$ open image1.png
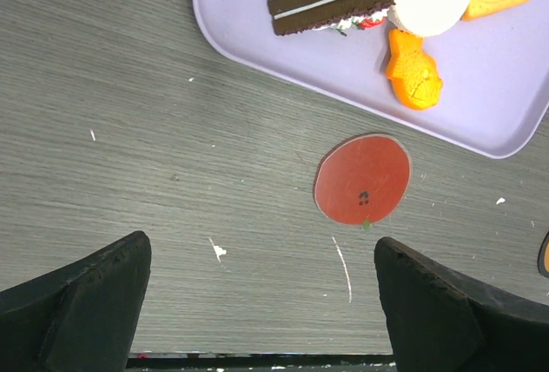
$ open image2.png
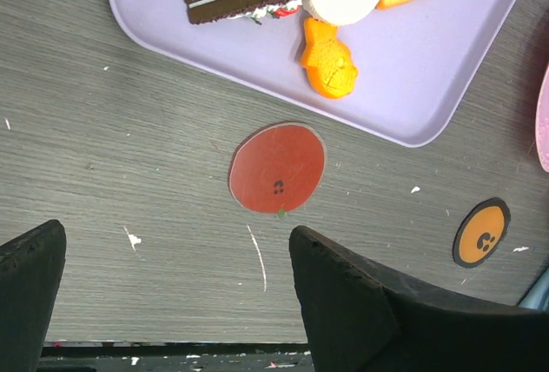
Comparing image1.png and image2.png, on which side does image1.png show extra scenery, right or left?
left
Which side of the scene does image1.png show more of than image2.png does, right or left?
left
